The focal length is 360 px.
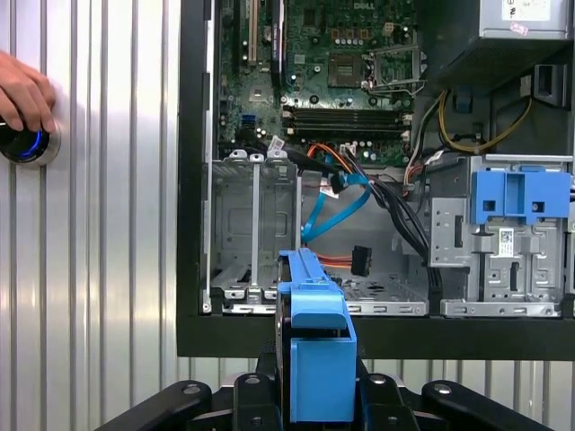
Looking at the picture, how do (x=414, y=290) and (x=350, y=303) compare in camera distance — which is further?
(x=414, y=290)

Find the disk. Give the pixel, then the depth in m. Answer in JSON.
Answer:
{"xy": [316, 347], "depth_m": 0.112}

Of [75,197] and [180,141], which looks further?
[75,197]

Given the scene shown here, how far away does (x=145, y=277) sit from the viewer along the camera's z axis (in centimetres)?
47.1

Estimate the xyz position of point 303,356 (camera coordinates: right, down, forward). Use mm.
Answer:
(6, 43, 112)

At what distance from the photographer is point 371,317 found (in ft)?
0.996

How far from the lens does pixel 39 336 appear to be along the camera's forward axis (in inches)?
18.48

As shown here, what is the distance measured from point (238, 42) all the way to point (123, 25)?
161 mm

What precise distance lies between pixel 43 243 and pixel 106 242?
0.084 metres

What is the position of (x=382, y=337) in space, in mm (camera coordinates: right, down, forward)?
(82, 100, 301)

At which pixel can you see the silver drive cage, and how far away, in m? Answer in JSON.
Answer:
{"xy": [254, 229], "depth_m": 0.316}

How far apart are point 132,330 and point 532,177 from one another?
1.591 feet

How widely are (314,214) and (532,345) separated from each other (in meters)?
0.234

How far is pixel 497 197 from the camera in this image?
30.1cm

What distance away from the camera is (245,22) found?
44.4cm

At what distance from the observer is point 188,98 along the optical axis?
0.294m

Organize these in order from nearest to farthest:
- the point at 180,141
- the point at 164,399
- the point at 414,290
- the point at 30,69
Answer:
the point at 164,399 < the point at 180,141 < the point at 414,290 < the point at 30,69

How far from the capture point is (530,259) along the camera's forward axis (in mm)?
311

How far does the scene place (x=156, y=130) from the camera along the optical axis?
1.538ft
